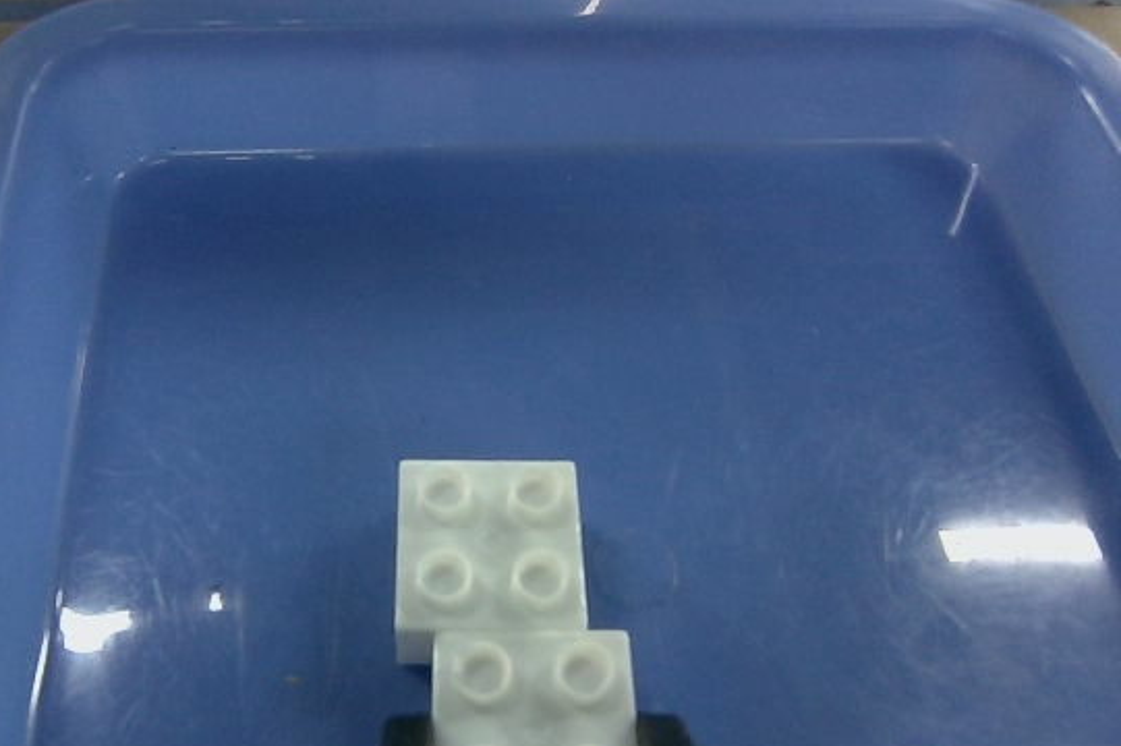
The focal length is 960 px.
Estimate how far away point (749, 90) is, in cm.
23.8
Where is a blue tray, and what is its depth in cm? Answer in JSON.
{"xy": [759, 253], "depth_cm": 22.7}
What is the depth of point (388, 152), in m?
0.240
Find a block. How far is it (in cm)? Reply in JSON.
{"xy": [487, 527], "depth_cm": 16.4}
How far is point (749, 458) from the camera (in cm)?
19.7
